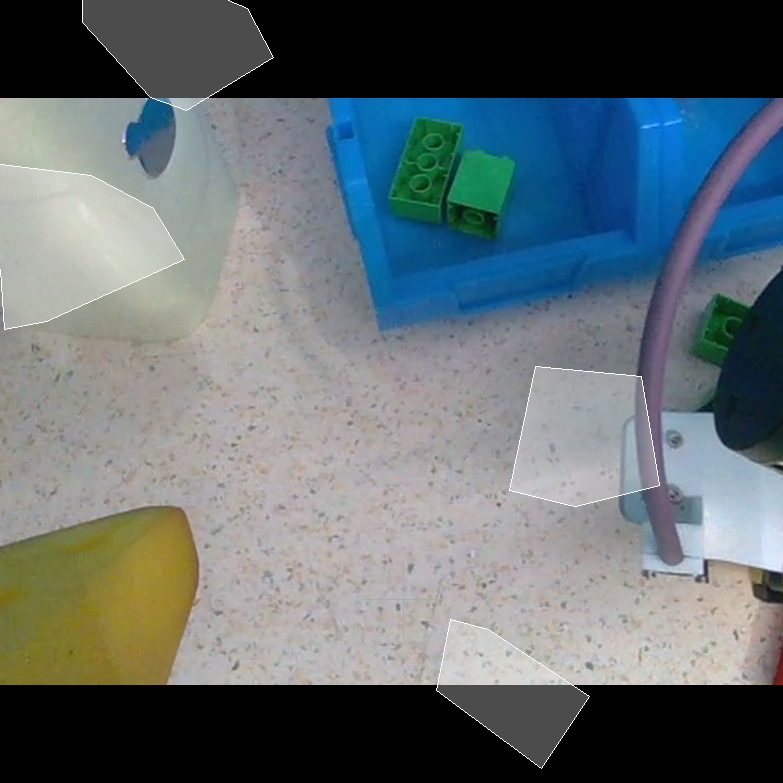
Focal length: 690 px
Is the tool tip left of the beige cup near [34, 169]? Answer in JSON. {"answer": false}
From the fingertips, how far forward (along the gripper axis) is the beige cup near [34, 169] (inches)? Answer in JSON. {"answer_in": 6.7}
